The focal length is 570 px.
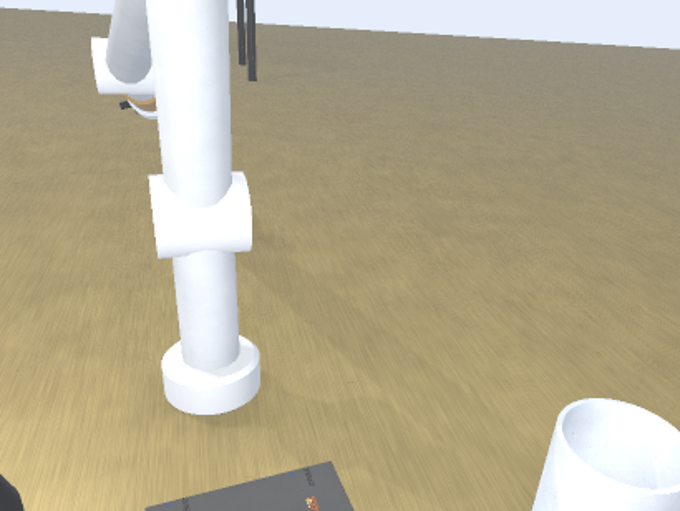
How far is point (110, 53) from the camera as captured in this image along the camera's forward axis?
1.949 ft

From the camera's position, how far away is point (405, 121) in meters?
1.518

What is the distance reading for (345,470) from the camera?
15.97 inches

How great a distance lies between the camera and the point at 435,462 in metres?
0.415

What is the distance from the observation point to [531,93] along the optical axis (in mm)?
2113

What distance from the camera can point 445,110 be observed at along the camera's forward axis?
1.703 m

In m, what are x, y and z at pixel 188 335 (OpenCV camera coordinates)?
(-0.115, 0.062, 0.442)

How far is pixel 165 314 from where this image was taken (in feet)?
1.944

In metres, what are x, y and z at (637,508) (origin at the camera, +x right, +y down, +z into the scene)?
(0.140, 0.119, 0.255)

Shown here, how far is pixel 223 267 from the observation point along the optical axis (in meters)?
0.423

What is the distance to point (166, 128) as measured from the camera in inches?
14.40
